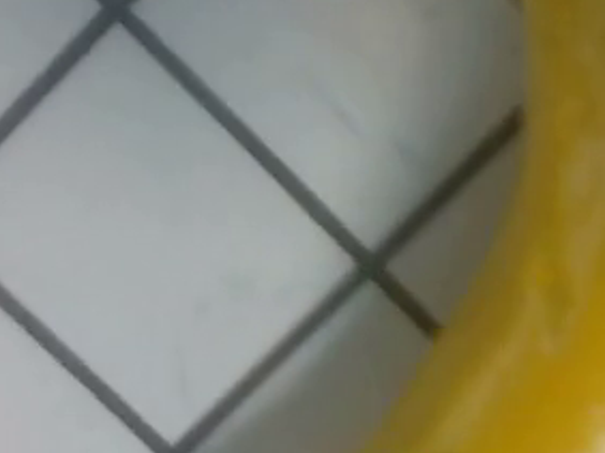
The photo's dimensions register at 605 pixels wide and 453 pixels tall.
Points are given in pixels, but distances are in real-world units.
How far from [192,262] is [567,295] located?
0.05 m

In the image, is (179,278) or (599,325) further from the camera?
(179,278)

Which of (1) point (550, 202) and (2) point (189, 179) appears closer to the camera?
(1) point (550, 202)

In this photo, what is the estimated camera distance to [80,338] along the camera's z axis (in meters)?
0.18

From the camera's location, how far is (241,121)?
176 millimetres

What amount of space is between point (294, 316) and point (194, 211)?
0.02 metres

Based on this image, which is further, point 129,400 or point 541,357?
point 129,400

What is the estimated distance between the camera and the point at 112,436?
0.18 m

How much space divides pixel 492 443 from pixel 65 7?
78 mm

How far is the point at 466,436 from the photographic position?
0.515ft

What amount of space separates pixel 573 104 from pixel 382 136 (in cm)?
3.3

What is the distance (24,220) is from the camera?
0.576 ft

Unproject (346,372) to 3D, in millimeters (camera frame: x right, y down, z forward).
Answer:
(6, 20, 181)

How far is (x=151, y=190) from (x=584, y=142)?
0.192 ft

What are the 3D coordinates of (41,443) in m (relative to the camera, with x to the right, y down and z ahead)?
(-0.037, 0.030, 0.180)

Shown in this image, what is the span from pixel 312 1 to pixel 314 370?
50mm

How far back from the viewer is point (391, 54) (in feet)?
0.58

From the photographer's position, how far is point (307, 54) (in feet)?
0.57

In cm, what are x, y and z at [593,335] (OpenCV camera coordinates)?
(3.4, 1.3, 15.1)

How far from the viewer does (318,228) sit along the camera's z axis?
0.584ft

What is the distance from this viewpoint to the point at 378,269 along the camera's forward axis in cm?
17.9
